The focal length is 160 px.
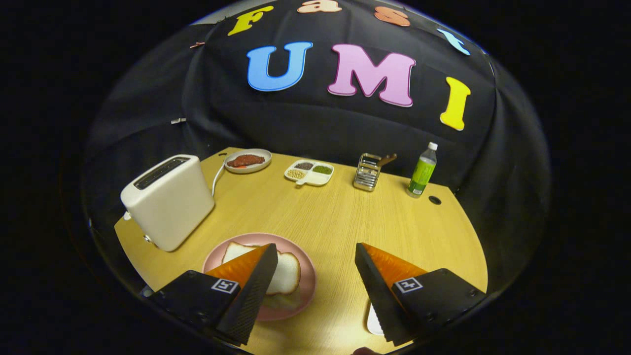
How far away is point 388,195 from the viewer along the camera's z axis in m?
0.50

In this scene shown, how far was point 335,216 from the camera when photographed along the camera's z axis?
406 mm

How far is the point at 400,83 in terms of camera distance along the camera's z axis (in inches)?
17.92

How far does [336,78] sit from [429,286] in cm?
70.7

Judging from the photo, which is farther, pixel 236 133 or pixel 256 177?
pixel 236 133

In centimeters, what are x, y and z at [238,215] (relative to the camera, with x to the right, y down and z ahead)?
(-20.7, 9.1, 36.9)

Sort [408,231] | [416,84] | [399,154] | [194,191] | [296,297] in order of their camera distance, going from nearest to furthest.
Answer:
[296,297] < [194,191] < [408,231] < [416,84] < [399,154]

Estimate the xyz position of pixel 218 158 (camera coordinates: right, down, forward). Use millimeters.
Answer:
(-490, -141, 658)

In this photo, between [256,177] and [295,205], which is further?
[256,177]

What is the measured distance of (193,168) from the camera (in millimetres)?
265

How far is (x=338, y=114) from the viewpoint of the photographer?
0.60m

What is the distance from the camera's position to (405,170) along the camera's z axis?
0.68 metres

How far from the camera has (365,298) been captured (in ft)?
0.69

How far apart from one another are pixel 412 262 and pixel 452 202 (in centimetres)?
40.0

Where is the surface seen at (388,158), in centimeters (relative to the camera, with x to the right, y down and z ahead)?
(18.5, -7.9, 40.3)

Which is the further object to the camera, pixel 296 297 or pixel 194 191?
pixel 194 191

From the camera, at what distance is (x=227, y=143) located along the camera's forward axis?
0.80 meters

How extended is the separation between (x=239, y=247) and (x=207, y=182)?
356 millimetres

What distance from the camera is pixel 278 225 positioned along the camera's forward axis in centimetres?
36.0

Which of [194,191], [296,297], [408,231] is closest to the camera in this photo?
[296,297]

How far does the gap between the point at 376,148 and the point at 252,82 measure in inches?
26.83

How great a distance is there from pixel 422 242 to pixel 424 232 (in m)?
0.04

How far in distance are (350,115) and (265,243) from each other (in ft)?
1.95
